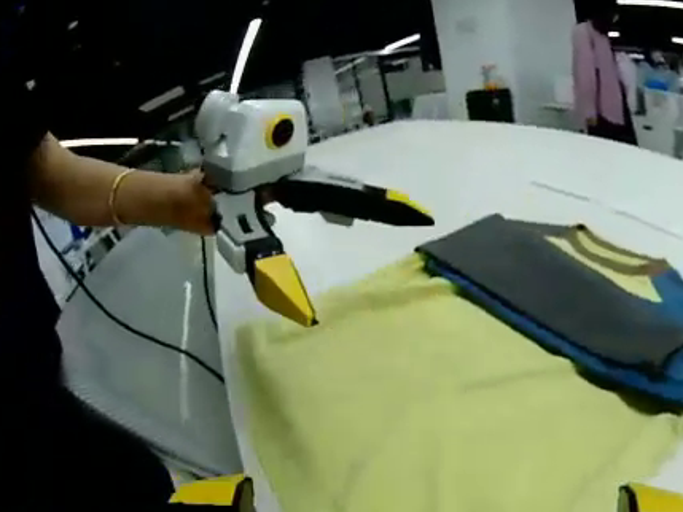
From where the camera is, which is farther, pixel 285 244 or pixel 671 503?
pixel 285 244

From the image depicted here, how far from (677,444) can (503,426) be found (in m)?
0.126

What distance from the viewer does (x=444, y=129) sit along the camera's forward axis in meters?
1.333

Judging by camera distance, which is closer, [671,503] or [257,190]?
[671,503]

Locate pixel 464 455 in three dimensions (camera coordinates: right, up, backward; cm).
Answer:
(7.1, -12.1, -16.9)

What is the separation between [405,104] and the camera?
15.749 ft

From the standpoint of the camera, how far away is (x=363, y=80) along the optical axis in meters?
4.923

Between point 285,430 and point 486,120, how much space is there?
296.7 centimetres

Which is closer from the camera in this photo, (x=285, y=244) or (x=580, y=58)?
(x=285, y=244)

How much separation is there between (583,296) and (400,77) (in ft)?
17.169

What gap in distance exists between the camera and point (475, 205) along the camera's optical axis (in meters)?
0.507

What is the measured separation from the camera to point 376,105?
508.8 centimetres

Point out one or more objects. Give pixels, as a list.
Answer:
- cable (137, 333)

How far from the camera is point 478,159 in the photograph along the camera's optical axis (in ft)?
2.504

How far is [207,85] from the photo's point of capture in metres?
4.706

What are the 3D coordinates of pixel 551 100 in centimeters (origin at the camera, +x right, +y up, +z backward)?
(175.9, 156.0, -244.9)

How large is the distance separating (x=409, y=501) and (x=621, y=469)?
0.132m

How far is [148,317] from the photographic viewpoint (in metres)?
0.337
